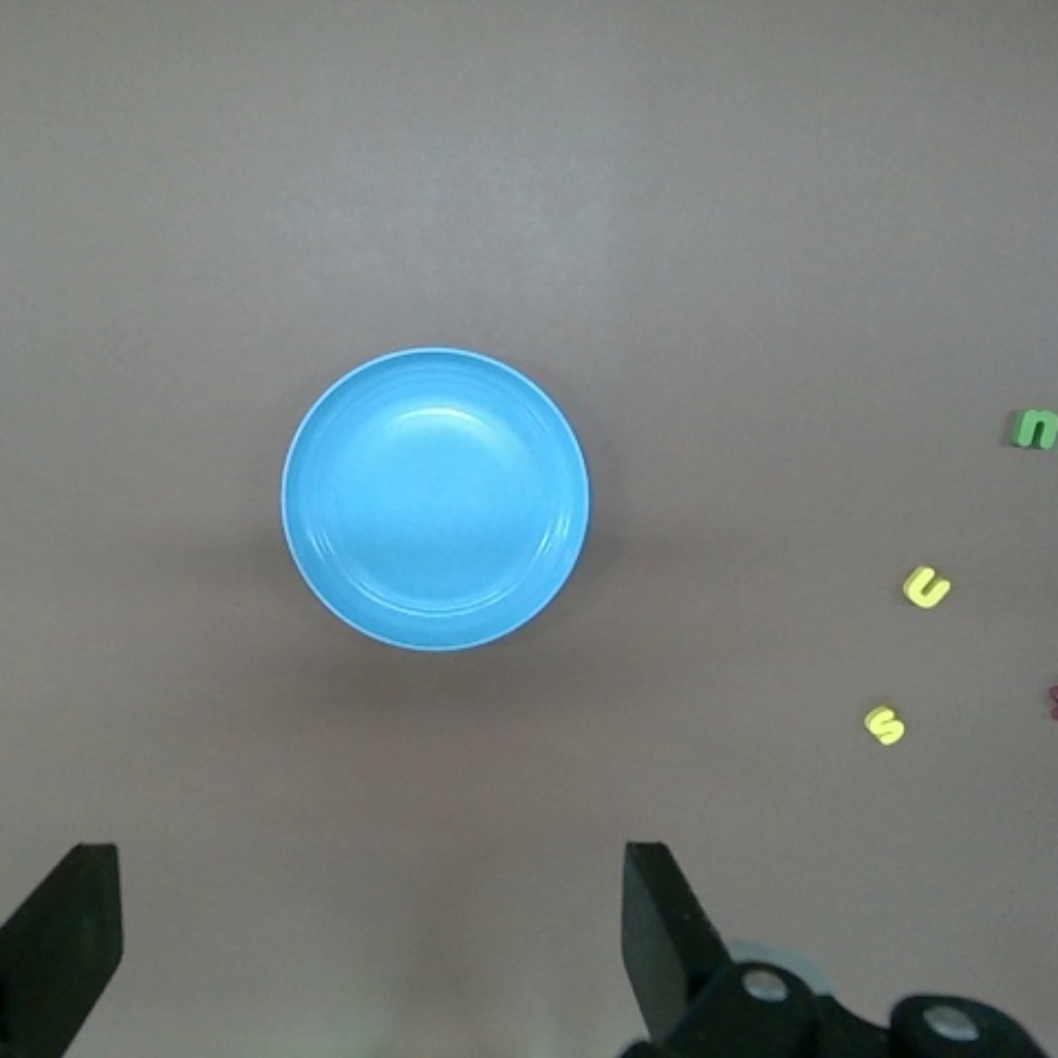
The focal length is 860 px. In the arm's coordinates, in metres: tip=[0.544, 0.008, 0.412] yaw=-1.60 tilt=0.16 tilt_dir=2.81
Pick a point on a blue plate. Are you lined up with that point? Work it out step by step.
Blue plate: at (433, 468)
Where the gripper would land: (441, 485)
Gap right in the picture ≈ -0.005 m
Gap up in the picture ≈ 0.011 m
Picture right, in the arm's axes = (cos(yaw), sin(yaw)) = (cos(-1.60), sin(-1.60)) = (-0.029, -1.000)
Picture up, in the arm's axes = (-sin(yaw), cos(yaw)) = (1.000, -0.029)
Move = gap right · picture right + gap up · picture up = -0.005 · (-0.029, -1.000) + 0.011 · (1.000, -0.029) = (0.011, 0.005) m
Target = tip + move = (0.544, 0.008) + (0.011, 0.005) = (0.555, 0.013) m
Length of the move = √(0.011² + 0.005²) = 0.012 m
Lined up (within 0.02 m)? 0.012 < 0.02, so yes
